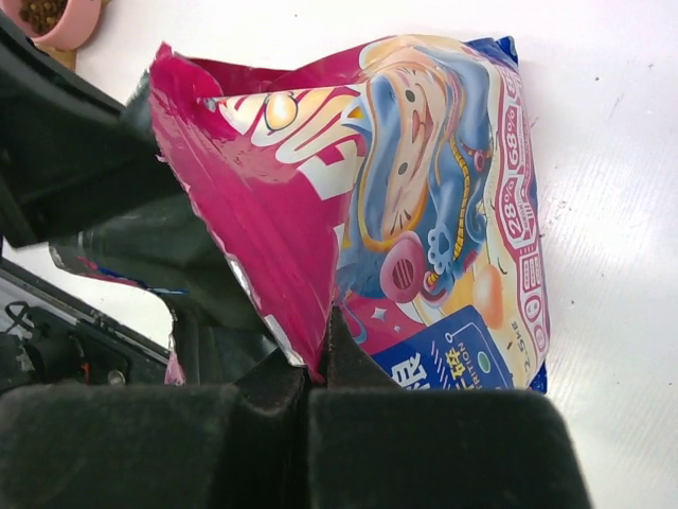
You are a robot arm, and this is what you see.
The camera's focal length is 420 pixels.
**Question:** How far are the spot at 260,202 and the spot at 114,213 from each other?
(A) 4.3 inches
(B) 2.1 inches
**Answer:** (A)

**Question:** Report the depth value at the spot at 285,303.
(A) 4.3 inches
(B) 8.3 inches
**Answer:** (A)

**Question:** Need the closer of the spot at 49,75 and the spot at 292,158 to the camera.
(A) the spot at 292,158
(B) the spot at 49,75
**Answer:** (A)

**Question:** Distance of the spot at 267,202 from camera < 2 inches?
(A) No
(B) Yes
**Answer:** (A)

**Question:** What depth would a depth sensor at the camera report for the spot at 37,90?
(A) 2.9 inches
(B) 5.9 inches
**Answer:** (B)

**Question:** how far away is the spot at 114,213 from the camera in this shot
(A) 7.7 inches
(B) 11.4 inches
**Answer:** (A)

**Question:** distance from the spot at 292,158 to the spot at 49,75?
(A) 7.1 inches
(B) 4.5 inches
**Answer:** (B)

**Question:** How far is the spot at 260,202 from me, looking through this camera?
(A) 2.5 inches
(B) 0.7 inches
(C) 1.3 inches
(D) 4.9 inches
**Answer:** (D)

